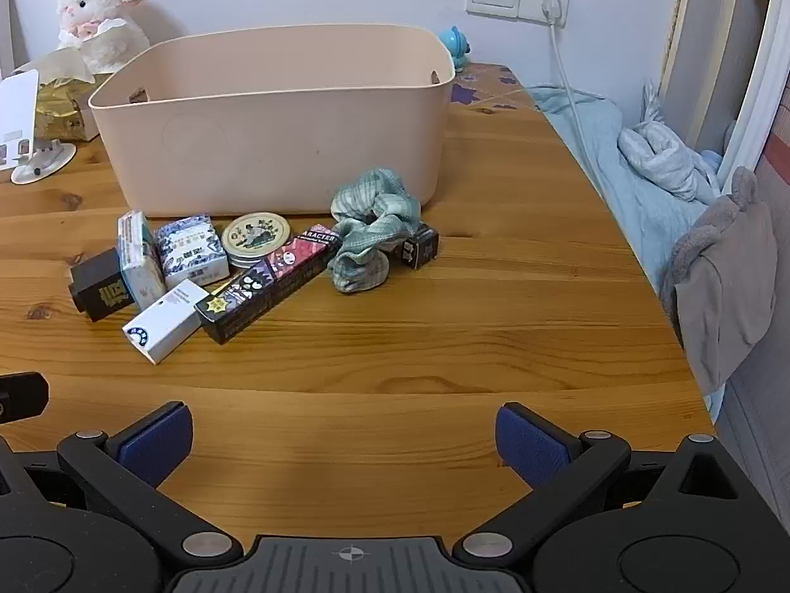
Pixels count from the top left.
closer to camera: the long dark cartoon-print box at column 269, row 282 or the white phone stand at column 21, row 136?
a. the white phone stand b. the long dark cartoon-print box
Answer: b.
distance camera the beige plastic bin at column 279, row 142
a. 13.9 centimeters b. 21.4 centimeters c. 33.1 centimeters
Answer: c.
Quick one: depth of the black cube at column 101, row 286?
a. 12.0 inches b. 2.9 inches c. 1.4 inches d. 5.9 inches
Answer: a.
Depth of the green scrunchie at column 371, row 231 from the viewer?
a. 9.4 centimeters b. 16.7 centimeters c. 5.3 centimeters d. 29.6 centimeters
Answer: d.
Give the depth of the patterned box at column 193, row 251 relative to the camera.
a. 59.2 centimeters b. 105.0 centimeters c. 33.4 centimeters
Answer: c.
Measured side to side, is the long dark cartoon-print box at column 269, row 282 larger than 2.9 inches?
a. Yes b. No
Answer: b.
